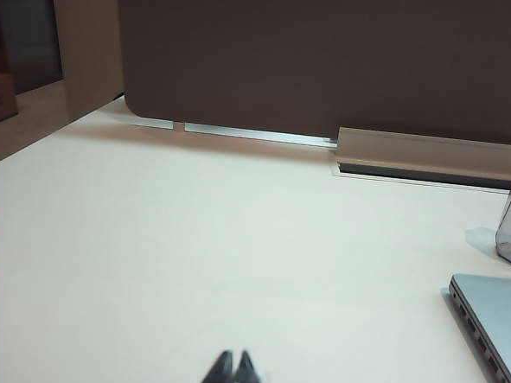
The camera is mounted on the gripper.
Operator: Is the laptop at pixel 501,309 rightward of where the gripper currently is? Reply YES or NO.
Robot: YES
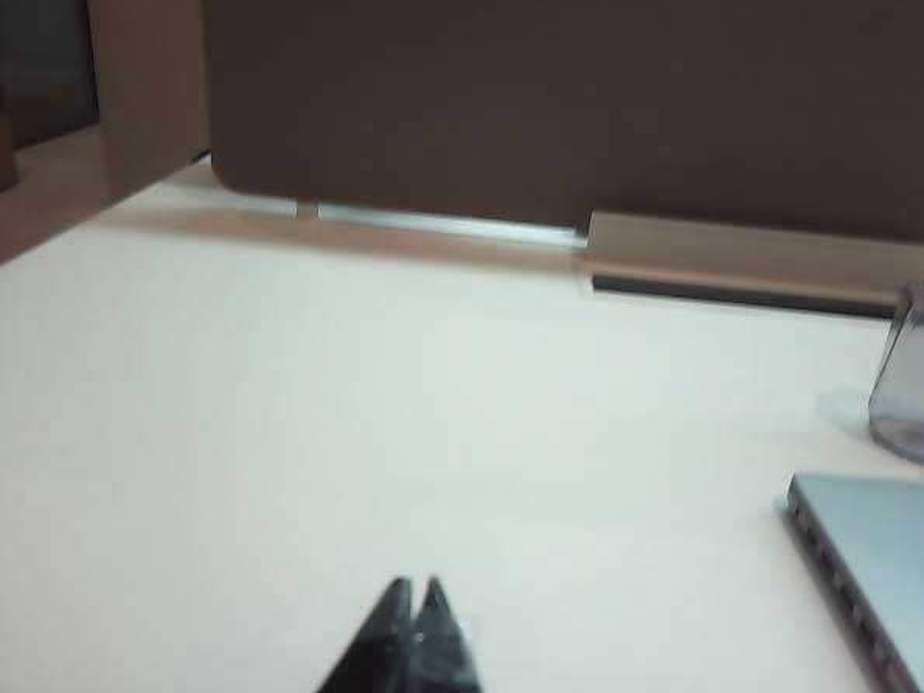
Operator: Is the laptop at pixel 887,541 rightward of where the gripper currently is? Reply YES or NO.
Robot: YES
